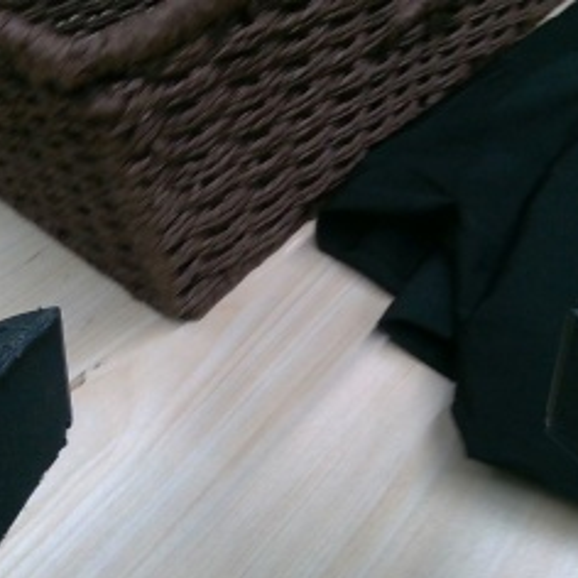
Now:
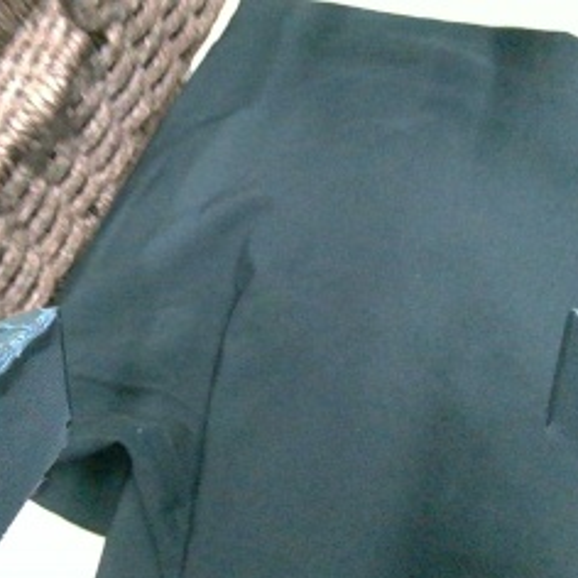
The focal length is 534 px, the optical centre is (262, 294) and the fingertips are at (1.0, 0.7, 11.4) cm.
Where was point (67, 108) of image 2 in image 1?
[446, 13]
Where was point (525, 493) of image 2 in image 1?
out of view
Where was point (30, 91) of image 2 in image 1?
out of view
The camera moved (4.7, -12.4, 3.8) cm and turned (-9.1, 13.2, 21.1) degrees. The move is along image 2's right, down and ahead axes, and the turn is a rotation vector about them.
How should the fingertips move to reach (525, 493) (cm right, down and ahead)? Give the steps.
In image 1: out of view, so can't triangulate
Estimated depth: about 14.2 cm
Right of the camera: about 7.1 cm
Down from the camera: about 5.4 cm
From the fingertips = (right, down, depth) - fingertips = (7.1, 5.4, 14.2) - (1.0, 0.7, 11.4) = (6.1, 4.7, 2.8) cm
Between the fingers? no
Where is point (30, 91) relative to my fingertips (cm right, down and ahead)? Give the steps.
In image 1: out of view, so can't triangulate
Estimated depth: about 18.2 cm
Right of the camera = (x - centre x) * depth / focal length = (30 - 262) * 18.2 / 534 = -7.9 cm
Down from the camera = (y - centre y) * depth / focal length = (91 - 294) * 18.2 / 534 = -6.9 cm
From the fingertips = (right, down, depth) - fingertips = (-7.9, -6.9, 18.2) - (1.0, 0.7, 11.4) = (-8.9, -7.6, 6.8) cm
Between the fingers? no
